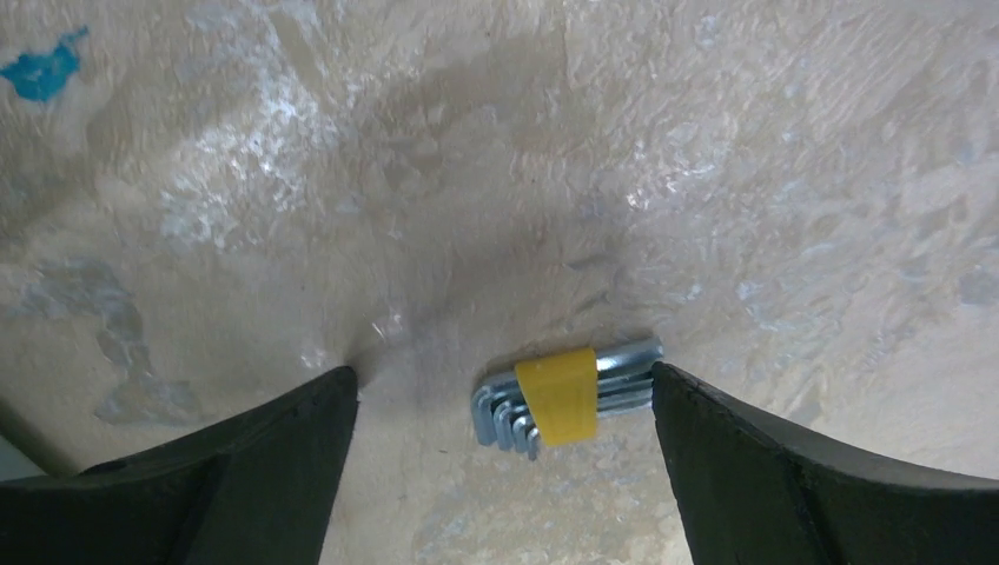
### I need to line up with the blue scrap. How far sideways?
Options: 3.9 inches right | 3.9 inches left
3.9 inches left

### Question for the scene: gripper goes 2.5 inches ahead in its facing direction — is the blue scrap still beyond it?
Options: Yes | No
No

